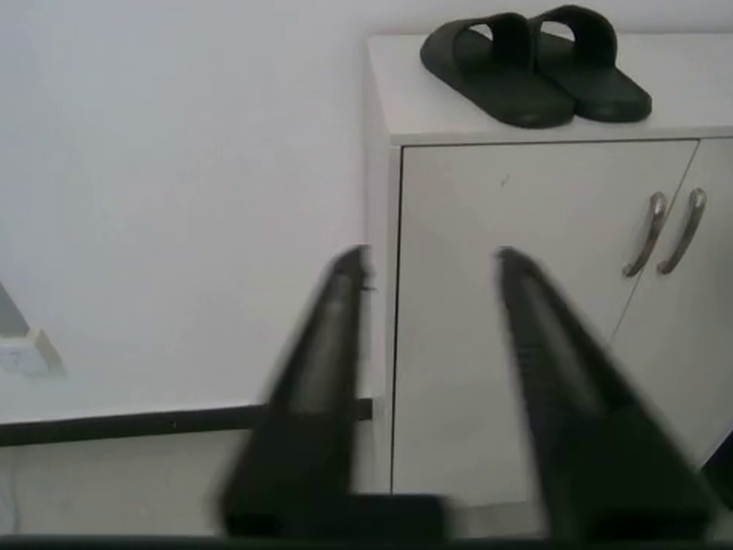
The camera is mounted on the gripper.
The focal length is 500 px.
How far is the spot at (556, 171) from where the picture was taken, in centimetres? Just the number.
35.9

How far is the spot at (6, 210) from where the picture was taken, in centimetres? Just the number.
62.8

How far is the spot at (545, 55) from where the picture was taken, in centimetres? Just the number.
41.0

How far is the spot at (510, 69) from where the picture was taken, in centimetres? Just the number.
38.7

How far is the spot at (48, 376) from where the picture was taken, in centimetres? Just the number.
80.7

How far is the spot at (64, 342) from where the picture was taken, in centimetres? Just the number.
76.6

